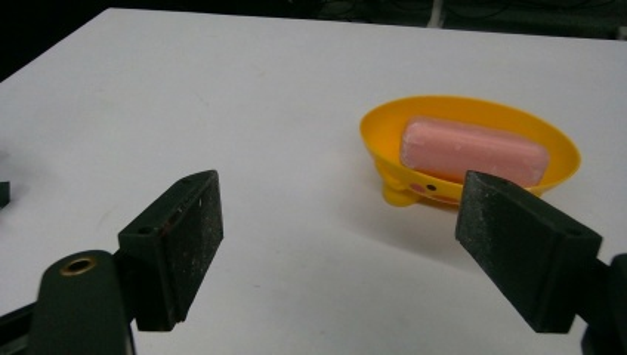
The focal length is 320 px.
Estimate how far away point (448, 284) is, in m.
0.202
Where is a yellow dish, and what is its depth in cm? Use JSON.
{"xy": [408, 184], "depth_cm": 20.1}
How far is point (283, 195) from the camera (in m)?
0.262
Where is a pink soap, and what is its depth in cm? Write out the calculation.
Location: (450, 148)
Edge pixels: (403, 143), (546, 166)
Apparent size = sqrt((546 - 403)^2 + (166 - 143)^2) = 145 px
Physical size: about 7.5 cm
Depth = focal length * physical size / apparent size = 320 * 7.5 / 145 = 16.6 cm
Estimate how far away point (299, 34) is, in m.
0.405
